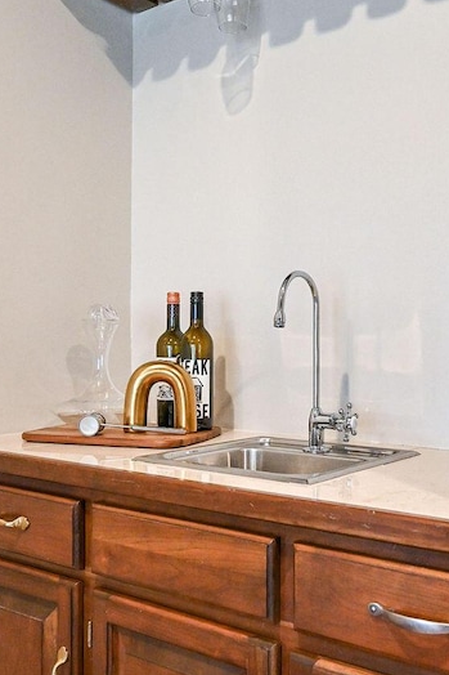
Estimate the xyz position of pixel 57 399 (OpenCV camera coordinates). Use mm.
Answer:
(-428, 160, 2033)

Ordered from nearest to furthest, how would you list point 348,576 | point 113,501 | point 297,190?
1. point 348,576
2. point 113,501
3. point 297,190

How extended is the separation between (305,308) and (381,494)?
0.77 meters

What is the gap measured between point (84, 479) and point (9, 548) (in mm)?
292

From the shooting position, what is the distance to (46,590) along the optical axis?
1516mm

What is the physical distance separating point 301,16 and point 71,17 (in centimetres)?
64

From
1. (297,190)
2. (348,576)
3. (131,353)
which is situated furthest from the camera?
(131,353)

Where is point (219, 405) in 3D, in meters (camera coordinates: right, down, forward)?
(-0.01, 0.17, 2.02)

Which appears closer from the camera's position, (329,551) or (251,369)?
(329,551)

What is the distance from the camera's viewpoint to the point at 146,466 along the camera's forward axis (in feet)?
4.55

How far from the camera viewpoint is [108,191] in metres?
2.18

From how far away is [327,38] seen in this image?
5.91 ft

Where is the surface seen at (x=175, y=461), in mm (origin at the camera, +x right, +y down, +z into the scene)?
(-91, 233, 1477)

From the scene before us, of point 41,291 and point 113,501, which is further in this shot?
point 41,291

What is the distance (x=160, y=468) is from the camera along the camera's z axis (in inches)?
53.9

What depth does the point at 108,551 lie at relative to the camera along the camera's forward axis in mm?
1400

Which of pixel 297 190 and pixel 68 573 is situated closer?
pixel 68 573

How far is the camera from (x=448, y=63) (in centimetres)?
160

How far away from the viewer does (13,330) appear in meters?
1.93

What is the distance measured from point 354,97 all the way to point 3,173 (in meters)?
0.86

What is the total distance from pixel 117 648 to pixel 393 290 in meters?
0.90

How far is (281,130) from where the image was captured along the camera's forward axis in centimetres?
189

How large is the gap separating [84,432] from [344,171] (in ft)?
2.71
